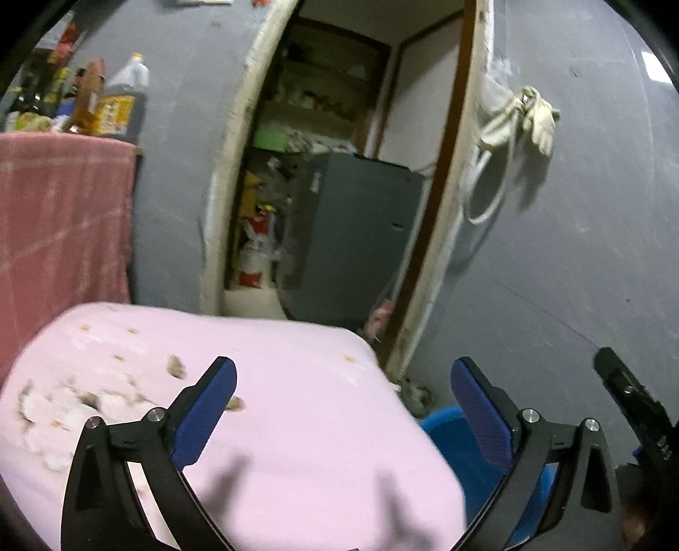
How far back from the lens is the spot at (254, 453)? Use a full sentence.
In this image, the depth of the spot at (254, 453) is roughly 0.16 m.
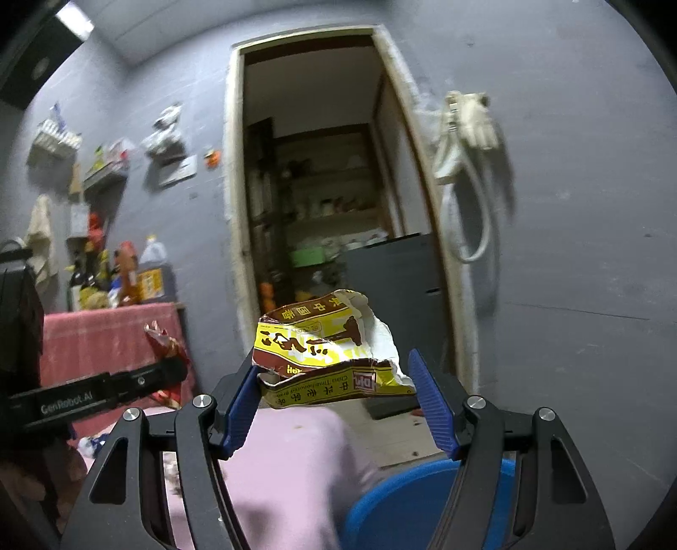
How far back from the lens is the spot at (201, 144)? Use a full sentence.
In this image, the depth of the spot at (201, 144) is roughly 0.81 m.
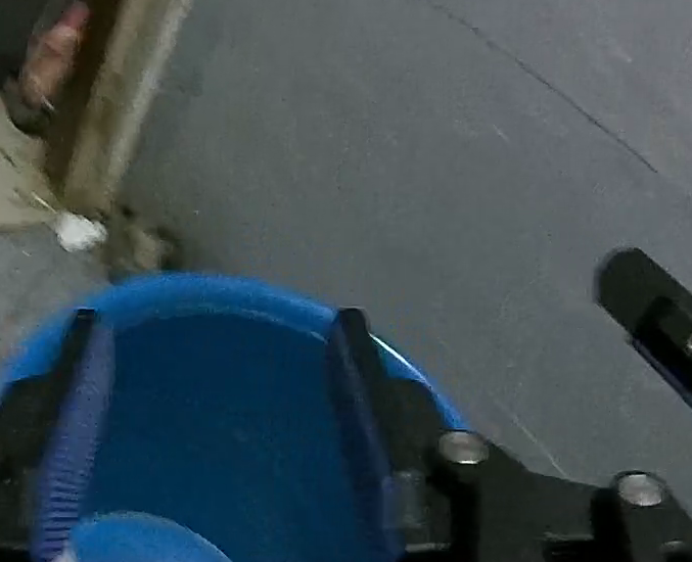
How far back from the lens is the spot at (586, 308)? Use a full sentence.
In this image, the depth of the spot at (586, 308) is roughly 0.62 m.
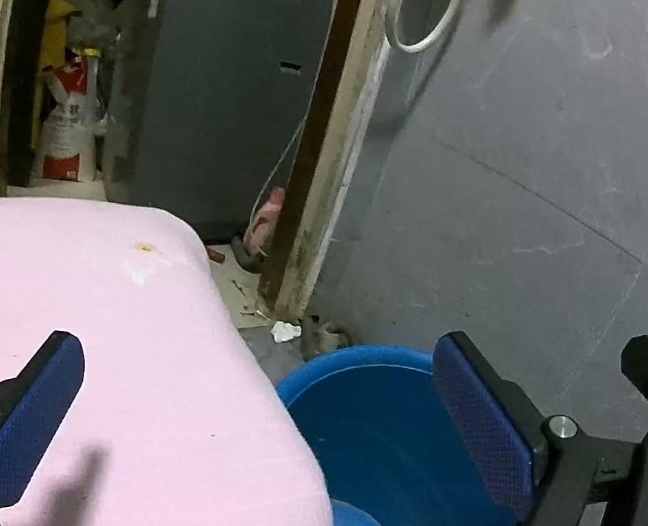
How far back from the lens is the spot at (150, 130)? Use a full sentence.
In this image, the depth of the spot at (150, 130) is roughly 0.98 m.
